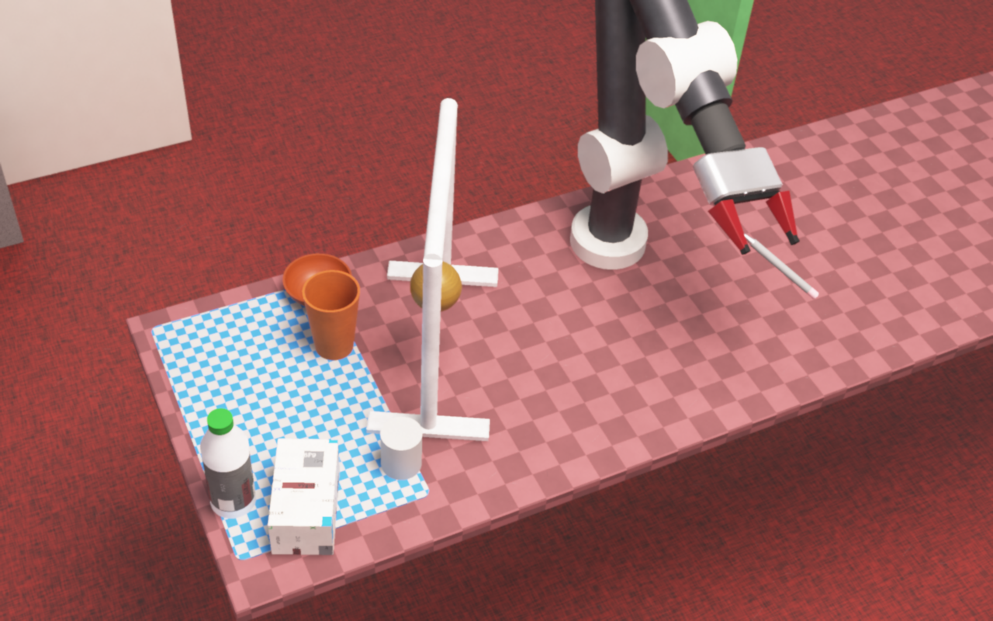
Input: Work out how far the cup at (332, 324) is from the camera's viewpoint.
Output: approx. 1.73 meters
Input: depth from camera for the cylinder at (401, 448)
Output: approx. 1.63 meters
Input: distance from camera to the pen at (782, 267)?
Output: approx. 1.60 meters
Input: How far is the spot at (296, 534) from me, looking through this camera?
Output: approx. 1.56 meters
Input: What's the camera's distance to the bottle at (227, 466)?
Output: approx. 1.54 meters
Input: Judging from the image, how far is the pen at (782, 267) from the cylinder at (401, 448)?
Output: approx. 0.52 meters
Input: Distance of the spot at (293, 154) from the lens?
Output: approx. 3.27 meters
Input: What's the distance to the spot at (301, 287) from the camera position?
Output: approx. 1.88 meters
